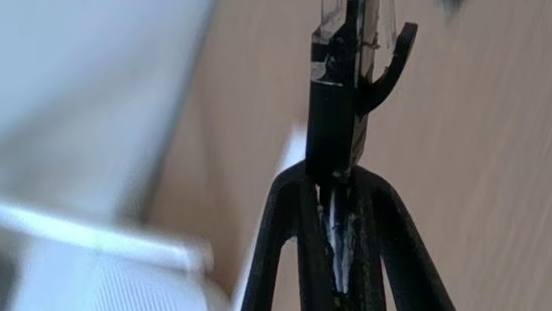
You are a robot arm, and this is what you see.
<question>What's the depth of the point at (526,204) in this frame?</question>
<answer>36.7 cm.</answer>
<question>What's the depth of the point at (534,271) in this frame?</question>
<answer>35.8 cm.</answer>
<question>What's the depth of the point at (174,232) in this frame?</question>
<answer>50.3 cm.</answer>
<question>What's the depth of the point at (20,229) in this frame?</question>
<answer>43.8 cm.</answer>
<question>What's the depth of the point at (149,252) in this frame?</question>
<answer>45.9 cm.</answer>
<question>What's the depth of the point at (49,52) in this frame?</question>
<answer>42.6 cm.</answer>
